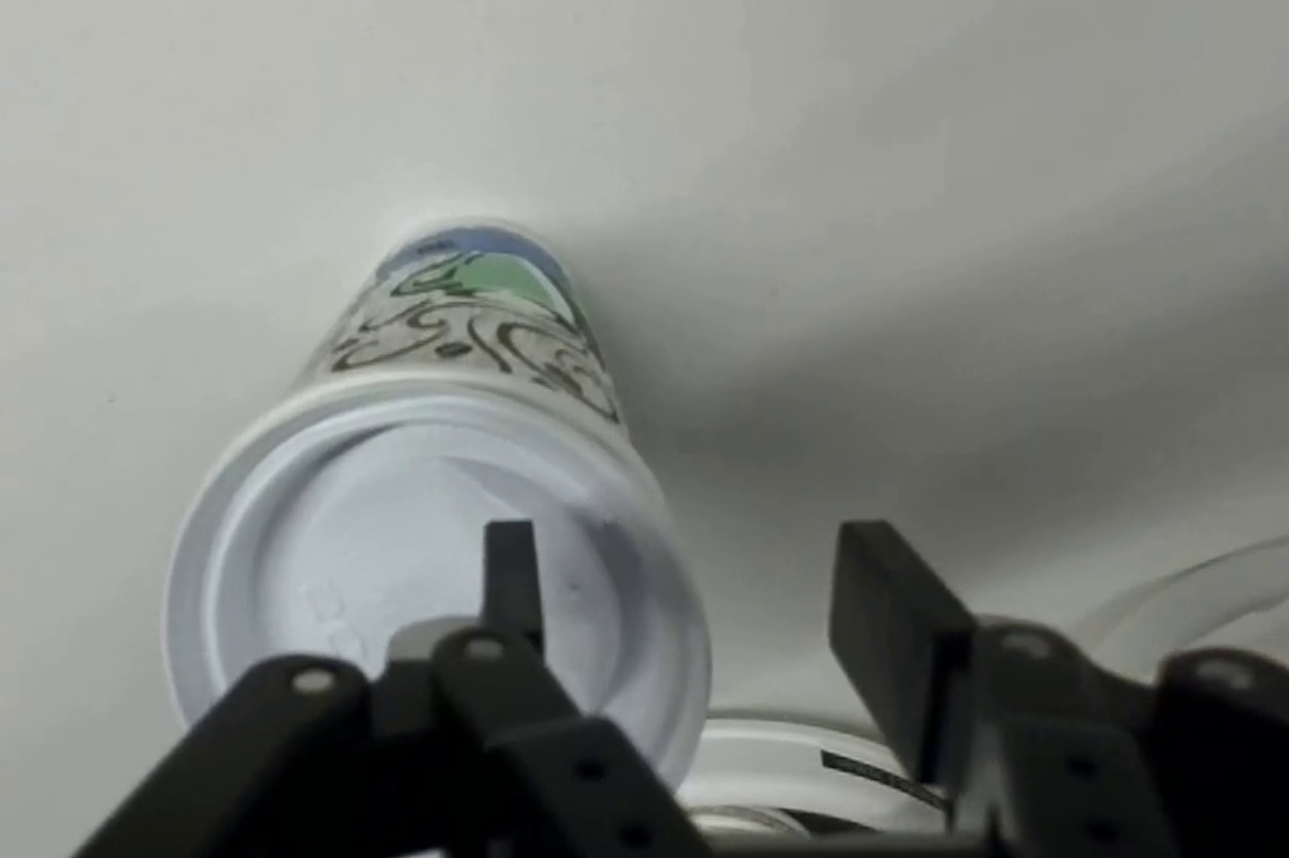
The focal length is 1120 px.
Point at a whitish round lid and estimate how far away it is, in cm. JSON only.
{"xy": [331, 542], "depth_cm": 18.7}
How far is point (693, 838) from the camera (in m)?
0.088
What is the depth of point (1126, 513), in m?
0.325
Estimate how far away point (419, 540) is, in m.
0.184
